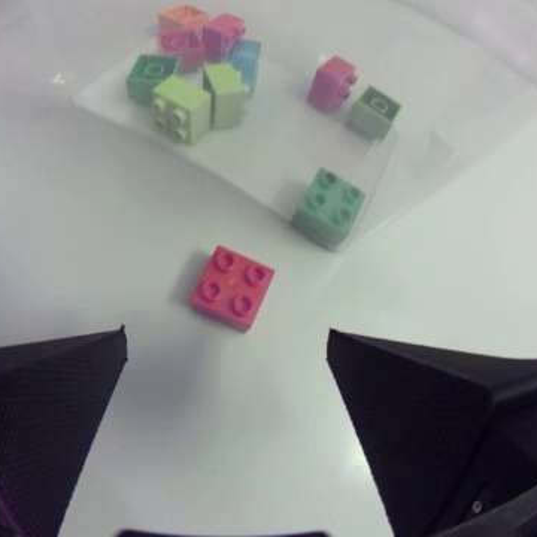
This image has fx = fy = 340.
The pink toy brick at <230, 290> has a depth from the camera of 0.159 m.
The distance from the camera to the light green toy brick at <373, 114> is 0.106 m.
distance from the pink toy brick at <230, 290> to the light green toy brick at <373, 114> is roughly 0.099 m
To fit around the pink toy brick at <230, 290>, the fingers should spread 0.030 m.
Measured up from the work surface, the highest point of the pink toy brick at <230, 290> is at 0.023 m.
